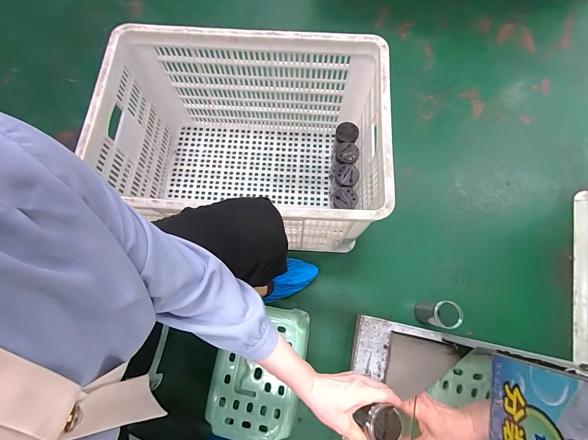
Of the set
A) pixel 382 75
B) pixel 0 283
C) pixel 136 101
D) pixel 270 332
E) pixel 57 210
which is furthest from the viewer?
pixel 136 101

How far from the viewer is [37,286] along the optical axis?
0.222 meters

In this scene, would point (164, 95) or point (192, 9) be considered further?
point (192, 9)

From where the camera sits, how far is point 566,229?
0.849m

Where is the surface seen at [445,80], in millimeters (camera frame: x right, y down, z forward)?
(505, -464, 985)

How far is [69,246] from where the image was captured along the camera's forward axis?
0.238 m

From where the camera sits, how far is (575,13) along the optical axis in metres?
0.998

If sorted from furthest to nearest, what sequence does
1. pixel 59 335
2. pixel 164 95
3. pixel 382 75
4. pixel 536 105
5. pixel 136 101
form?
pixel 536 105 > pixel 164 95 > pixel 136 101 > pixel 382 75 > pixel 59 335

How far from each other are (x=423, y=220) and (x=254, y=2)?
1.025 meters

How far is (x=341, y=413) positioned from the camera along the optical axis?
0.440 meters

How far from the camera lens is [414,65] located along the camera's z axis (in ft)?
3.306

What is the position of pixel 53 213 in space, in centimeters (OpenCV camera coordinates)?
(-17.8, -0.5, 21.9)

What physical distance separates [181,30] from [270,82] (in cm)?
23.1

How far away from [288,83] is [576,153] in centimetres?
89.9

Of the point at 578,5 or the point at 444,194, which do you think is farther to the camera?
the point at 578,5

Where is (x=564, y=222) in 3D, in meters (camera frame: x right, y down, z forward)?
(0.777, 0.008, 0.853)

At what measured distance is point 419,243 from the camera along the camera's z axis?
903 mm

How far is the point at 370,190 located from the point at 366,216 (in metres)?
0.147

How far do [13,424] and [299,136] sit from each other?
2.883ft

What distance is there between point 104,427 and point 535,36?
1.468m

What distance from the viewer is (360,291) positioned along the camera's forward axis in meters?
0.838

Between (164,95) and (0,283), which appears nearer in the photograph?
(0,283)

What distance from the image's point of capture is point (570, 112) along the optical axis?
3.102ft
